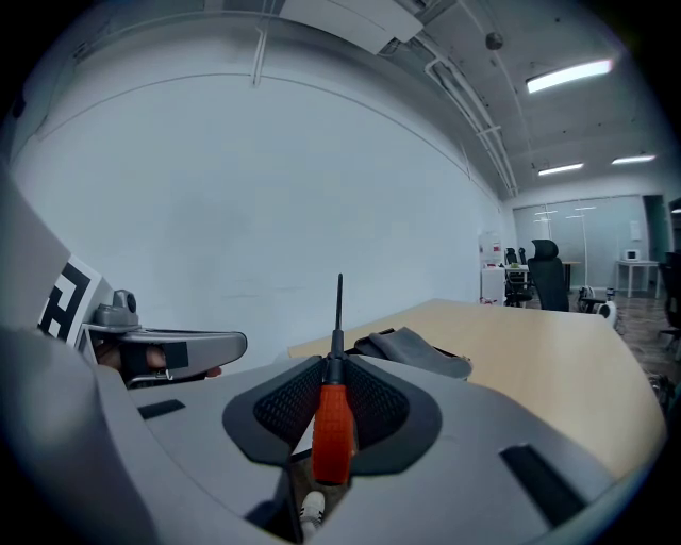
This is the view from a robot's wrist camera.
1. Which is farther away in this picture, pixel x=370, y=151 or pixel x=200, y=283?
Pixel x=370, y=151
2. Please give distance of pixel x=376, y=308 from pixel x=443, y=154. Round it.
1.69 metres
3. Where along the depth axis is pixel x=365, y=200, counting from the camera? Round it.
0.73 metres
